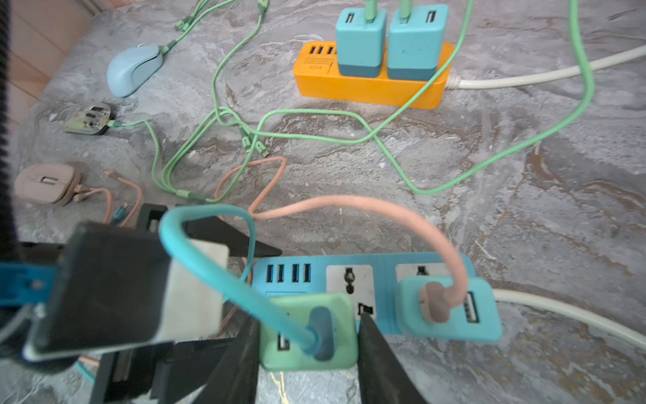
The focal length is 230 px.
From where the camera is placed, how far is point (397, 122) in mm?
235

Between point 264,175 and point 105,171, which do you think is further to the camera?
point 105,171

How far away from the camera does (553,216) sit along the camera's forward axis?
0.172 metres

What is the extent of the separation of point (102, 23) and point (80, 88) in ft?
0.706

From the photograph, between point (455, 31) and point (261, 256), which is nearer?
point (261, 256)

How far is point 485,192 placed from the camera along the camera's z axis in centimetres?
19.0

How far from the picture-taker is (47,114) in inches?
17.94

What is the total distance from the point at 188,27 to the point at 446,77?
0.459 m

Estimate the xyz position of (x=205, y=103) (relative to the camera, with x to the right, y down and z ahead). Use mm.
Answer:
(-153, -131, 331)

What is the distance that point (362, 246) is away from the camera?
20.2cm

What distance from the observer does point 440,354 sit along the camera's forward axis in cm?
16.2

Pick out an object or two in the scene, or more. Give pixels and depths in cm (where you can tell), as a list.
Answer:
- green charger block (298, 311): 8.8 cm
- pink mouse (45, 183): 32.4 cm
- teal cable (223, 273)

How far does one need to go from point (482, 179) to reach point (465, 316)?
0.447ft

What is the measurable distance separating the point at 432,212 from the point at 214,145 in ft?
0.863

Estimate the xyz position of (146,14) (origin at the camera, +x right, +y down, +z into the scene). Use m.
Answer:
(-0.359, -0.378, 0.496)

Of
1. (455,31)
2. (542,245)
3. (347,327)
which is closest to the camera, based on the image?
(347,327)

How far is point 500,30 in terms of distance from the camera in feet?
0.792

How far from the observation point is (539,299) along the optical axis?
15.5 centimetres
